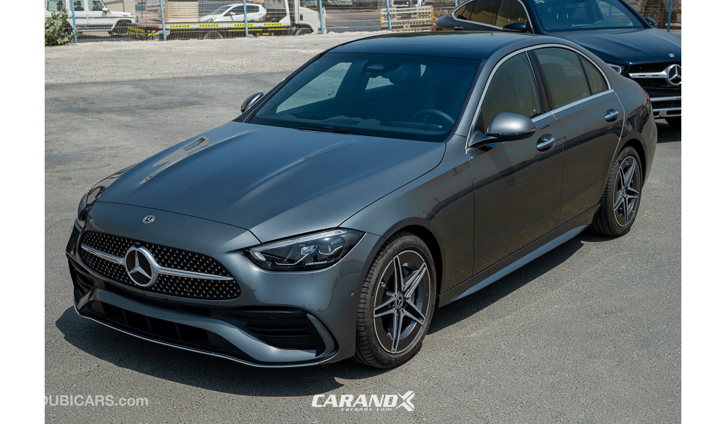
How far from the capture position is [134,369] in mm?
4238

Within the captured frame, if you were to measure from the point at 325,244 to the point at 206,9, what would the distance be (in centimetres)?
2447

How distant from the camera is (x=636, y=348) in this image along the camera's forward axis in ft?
14.9

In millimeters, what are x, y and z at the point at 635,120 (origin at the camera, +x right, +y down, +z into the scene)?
(2188, -732, 6352)

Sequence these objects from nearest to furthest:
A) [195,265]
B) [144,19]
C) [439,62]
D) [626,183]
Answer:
1. [195,265]
2. [439,62]
3. [626,183]
4. [144,19]

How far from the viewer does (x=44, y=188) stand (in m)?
7.91

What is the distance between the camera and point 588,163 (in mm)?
5758

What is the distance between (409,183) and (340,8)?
1003 inches

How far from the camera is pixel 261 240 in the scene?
3771 mm

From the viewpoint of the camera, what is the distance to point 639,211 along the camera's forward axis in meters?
7.25

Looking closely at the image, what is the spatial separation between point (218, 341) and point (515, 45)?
295 centimetres

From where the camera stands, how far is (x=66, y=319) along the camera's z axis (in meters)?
4.89

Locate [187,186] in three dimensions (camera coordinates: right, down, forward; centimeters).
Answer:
(-95, -14, 428)

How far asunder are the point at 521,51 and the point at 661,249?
205cm

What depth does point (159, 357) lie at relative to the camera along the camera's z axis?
4.38m

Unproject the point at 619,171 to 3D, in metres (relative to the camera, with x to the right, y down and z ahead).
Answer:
(2.01, -0.32, 6.21)

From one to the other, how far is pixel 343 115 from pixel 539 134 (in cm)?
129

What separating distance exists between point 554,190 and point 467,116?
976mm

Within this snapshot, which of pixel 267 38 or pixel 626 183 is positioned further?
pixel 267 38

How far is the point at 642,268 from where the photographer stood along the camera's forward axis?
5.82m

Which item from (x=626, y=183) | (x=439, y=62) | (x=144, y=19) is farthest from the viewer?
(x=144, y=19)

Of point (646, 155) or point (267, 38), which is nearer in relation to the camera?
point (646, 155)

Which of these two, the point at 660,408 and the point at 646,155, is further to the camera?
the point at 646,155
